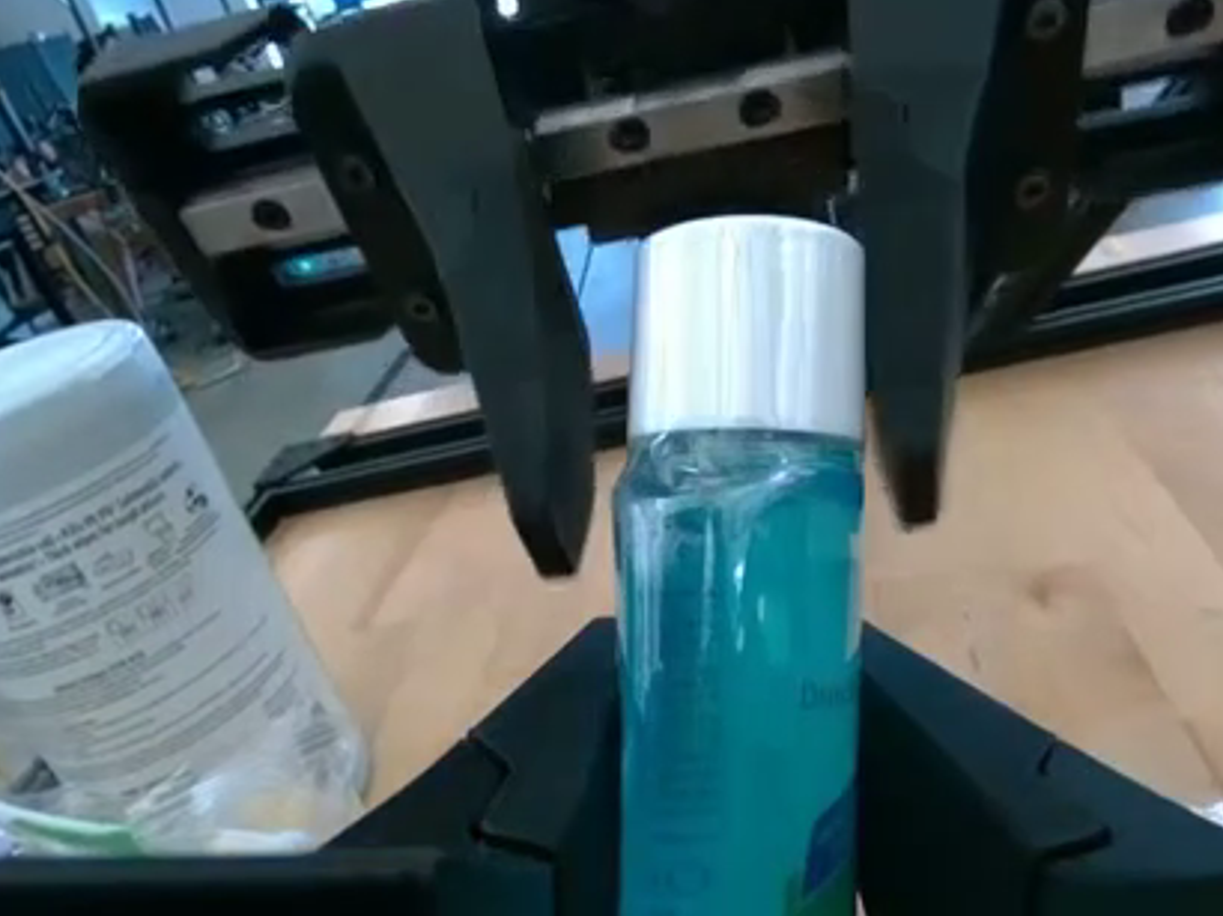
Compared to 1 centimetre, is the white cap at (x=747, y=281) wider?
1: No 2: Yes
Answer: 2
